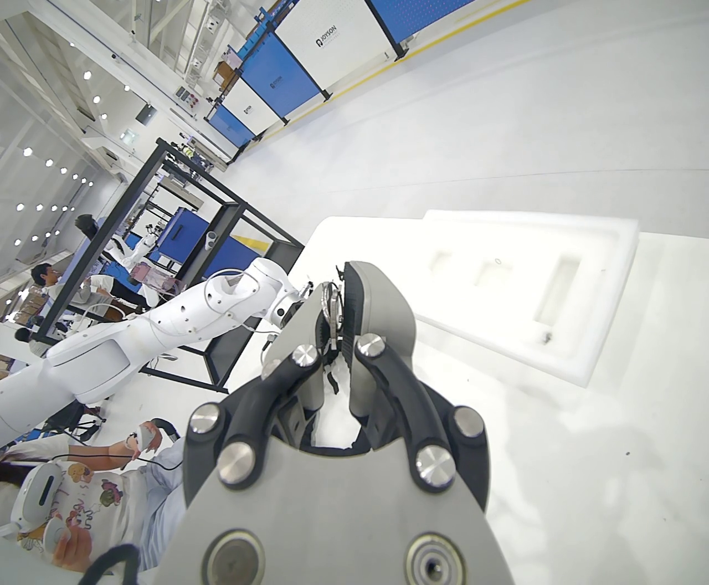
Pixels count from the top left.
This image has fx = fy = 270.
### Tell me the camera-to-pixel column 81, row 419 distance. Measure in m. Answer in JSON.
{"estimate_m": 2.99}

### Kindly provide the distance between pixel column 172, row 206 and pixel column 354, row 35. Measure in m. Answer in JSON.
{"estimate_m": 3.73}

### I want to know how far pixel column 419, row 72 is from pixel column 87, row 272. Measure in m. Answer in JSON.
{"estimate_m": 2.62}

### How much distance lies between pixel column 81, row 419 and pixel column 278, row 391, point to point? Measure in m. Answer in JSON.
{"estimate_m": 4.65}

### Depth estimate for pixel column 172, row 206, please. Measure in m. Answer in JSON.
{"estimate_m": 4.37}

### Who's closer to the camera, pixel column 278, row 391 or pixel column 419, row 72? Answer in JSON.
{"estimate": "pixel column 278, row 391"}

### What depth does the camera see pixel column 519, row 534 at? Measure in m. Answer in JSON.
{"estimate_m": 0.25}

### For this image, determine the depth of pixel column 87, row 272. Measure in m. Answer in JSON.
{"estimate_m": 0.84}

